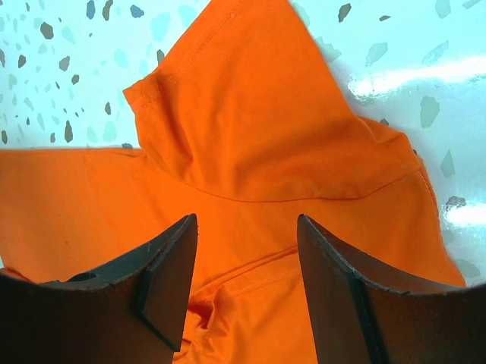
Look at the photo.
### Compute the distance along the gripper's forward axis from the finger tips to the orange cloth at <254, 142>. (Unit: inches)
3.0

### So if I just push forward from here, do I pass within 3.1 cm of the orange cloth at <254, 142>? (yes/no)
yes

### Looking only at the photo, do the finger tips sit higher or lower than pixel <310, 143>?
lower

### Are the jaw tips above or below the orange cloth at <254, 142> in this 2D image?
below

